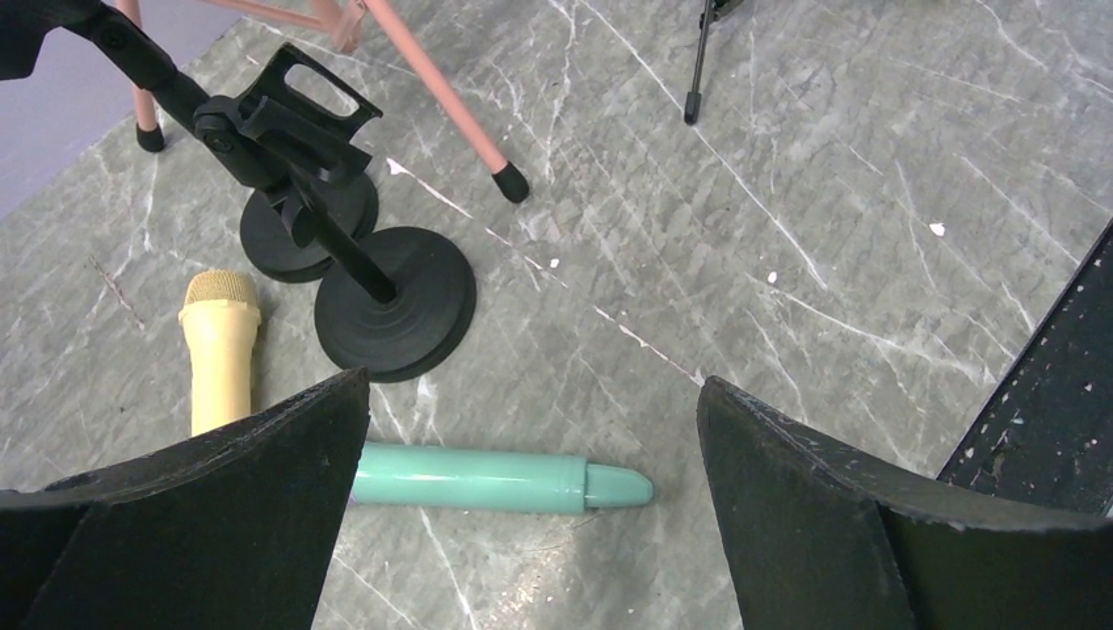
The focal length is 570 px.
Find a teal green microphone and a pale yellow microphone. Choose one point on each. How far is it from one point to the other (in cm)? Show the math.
Teal green microphone: pixel (407, 475), depth ≈ 31.8 cm
Pale yellow microphone: pixel (218, 318), depth ≈ 37.3 cm
Difference in the image plane ≈ 16.6 cm
Depth difference = 37.3 − 31.8 = 5.5 cm
Distance = √(difference in the image plane² + depth difference²) = √(16.6² + 5.5²) = 17.5 cm
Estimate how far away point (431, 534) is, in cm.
33.6
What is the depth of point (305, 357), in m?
0.399
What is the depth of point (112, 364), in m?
0.428
